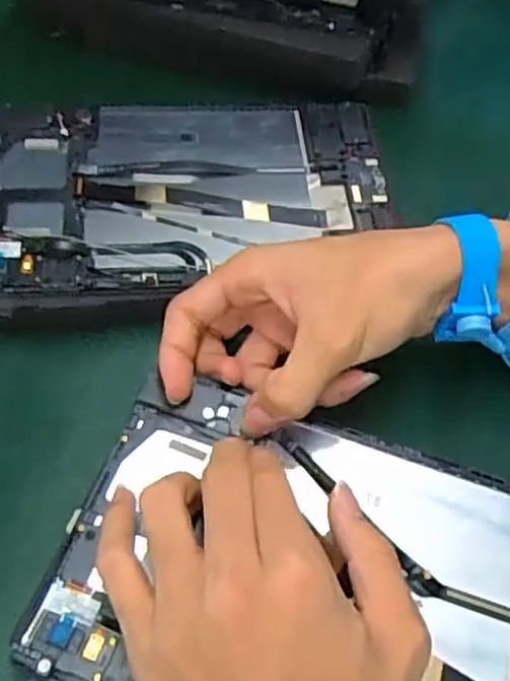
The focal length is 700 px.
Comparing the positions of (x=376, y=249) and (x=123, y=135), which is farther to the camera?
(x=123, y=135)

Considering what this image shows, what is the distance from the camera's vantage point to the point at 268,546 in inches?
9.58

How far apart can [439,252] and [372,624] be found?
0.164 m

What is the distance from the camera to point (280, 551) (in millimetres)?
242

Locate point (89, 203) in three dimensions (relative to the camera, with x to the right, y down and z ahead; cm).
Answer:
(-9.7, -8.1, 41.1)

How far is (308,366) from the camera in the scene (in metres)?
0.314

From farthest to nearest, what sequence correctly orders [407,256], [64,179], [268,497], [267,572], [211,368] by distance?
[64,179] > [211,368] > [407,256] > [268,497] > [267,572]

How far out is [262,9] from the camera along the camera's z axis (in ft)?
1.591

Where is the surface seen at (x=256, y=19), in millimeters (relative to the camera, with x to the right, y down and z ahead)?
(1, -221, 485)

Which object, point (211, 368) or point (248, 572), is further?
point (211, 368)

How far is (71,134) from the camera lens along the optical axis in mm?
436

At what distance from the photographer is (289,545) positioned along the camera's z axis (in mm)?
246

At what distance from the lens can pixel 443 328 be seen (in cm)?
35.0

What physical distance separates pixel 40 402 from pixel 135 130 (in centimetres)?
18.6

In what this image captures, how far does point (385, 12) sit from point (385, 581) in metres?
0.391

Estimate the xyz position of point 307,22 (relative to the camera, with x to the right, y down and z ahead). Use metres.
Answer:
(0.036, -0.216, 0.479)

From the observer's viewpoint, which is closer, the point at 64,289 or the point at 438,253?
the point at 438,253

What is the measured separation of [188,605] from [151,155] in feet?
0.927

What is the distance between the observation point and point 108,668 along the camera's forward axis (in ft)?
0.906

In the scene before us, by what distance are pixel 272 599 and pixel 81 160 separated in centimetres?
29.7

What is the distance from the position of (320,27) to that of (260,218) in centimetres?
16.0

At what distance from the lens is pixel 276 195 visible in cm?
42.6

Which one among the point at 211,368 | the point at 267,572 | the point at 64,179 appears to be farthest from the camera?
the point at 64,179
